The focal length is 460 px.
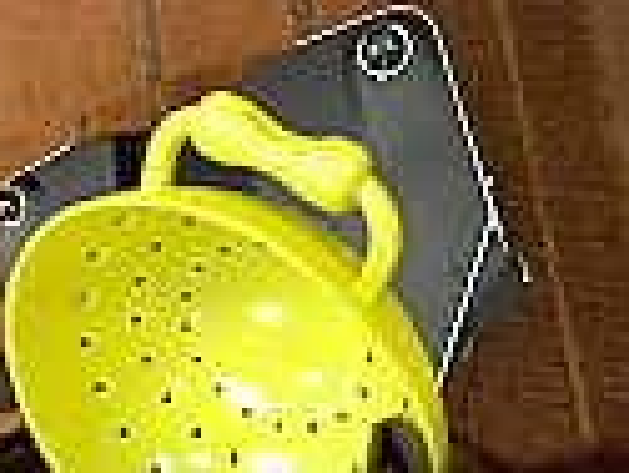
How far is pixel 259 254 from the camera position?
0.14 m

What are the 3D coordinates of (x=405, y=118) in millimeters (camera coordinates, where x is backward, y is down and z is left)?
(-453, -119, -91)

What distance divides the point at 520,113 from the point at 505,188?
0.11 m

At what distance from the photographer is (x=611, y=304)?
24.21 inches

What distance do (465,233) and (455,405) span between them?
15.12 inches

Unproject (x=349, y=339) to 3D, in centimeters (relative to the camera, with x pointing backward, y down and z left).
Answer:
(-14.1, 3.2, -1.1)

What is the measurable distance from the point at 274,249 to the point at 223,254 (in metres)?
0.04

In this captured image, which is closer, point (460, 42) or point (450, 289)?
point (450, 289)

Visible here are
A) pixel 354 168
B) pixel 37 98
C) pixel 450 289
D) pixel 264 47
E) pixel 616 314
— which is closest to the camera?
pixel 354 168

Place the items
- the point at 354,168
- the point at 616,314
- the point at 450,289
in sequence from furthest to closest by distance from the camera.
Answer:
1. the point at 616,314
2. the point at 450,289
3. the point at 354,168

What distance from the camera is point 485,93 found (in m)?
0.68

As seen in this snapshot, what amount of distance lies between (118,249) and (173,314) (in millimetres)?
29

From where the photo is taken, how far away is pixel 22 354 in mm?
134

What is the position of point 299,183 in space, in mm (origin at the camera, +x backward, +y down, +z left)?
(-131, -15, 4)

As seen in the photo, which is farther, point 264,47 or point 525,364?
point 264,47

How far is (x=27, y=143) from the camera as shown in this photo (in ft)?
3.42

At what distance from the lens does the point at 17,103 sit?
105.7 centimetres

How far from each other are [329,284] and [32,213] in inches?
25.71

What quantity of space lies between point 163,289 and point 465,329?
339 mm

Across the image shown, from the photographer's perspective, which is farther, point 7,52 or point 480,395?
point 7,52

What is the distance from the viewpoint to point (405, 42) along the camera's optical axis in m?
0.46

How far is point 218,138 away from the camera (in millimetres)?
133

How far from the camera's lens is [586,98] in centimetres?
63.2
